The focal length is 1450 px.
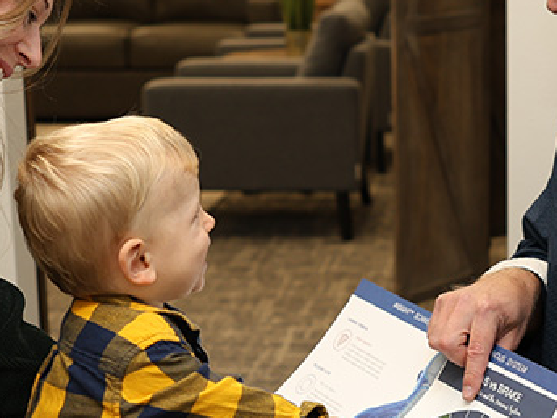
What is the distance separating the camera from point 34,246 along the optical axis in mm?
1640

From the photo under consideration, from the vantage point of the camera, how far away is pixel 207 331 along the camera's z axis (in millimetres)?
4487

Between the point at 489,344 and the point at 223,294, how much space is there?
3235mm

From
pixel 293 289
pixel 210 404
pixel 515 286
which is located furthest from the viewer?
pixel 293 289

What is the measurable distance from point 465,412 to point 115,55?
6776mm

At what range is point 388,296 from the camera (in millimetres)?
1816

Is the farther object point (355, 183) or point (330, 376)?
point (355, 183)

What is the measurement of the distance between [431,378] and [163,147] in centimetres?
44

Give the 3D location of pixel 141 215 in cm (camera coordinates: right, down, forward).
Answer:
(-15, 1, 159)

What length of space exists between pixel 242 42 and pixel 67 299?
9.31 feet

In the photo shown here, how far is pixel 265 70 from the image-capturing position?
20.1 ft

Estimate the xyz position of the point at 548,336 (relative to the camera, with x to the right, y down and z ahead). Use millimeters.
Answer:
(354, 167, 1900)

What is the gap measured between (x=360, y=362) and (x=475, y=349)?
14cm

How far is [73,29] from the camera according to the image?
8432 mm

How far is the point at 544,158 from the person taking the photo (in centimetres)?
298

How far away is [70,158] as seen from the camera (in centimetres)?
159

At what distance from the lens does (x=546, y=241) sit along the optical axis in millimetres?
2051

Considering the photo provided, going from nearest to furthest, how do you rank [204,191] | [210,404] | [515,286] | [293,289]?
[210,404]
[515,286]
[293,289]
[204,191]

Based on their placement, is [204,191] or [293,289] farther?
[204,191]

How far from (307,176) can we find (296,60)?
25.5 inches

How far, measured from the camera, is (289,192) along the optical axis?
622 centimetres

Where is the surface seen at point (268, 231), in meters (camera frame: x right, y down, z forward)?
(-0.04, 0.09, 5.94)

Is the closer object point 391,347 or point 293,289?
point 391,347
